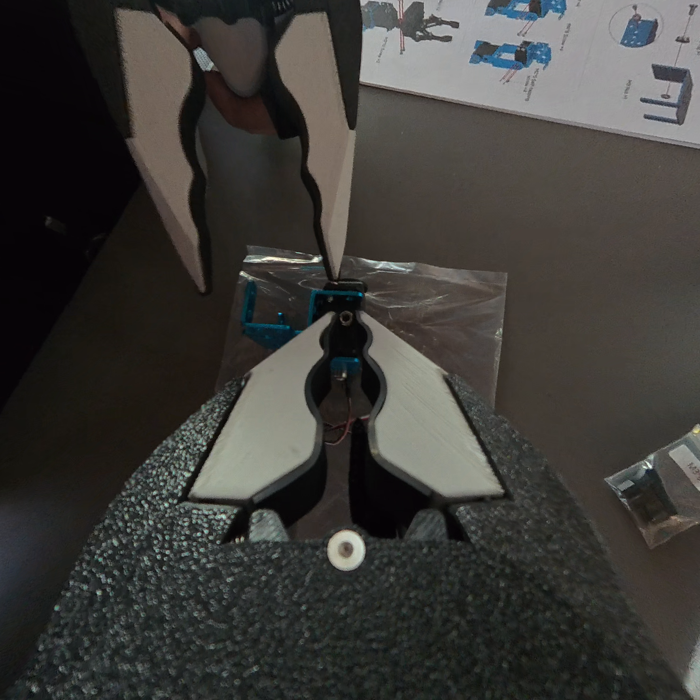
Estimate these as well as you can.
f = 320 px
Looking at this photo, is point <353, 47> or point <6, 199> farther from where the picture was taken?
=> Point <6, 199>.
Who is nearer to the camera, point <94, 366> or point <674, 288>?
=> Point <674, 288>.
point <697, 510> further than 9 cm from cam
=> Yes.
